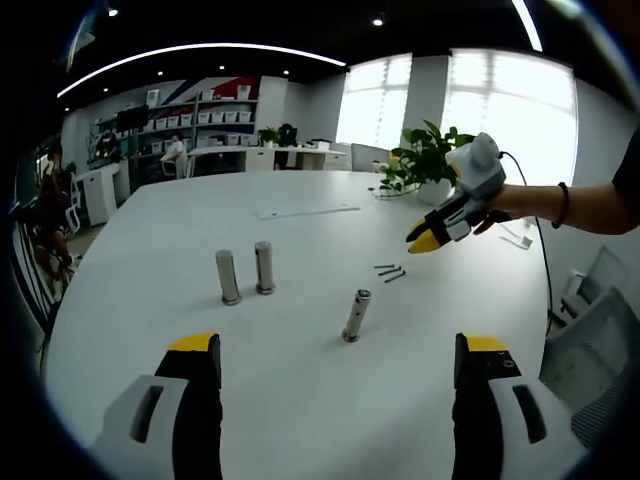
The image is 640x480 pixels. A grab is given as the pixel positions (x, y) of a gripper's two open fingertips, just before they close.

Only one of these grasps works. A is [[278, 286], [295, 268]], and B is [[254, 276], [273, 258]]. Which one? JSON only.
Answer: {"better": "B", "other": "misses"}

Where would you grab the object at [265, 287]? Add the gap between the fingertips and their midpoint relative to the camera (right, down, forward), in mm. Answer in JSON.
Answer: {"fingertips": [[247, 268], [281, 266]], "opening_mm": 41, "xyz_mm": [-81, 29, 241]}

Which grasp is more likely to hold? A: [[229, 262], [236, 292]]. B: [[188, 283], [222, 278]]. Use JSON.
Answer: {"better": "A", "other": "finger_hits_object"}

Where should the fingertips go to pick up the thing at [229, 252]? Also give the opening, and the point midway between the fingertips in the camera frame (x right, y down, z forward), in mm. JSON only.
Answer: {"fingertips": [[210, 279], [244, 274]], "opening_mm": 41, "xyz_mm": [-117, 38, 213]}

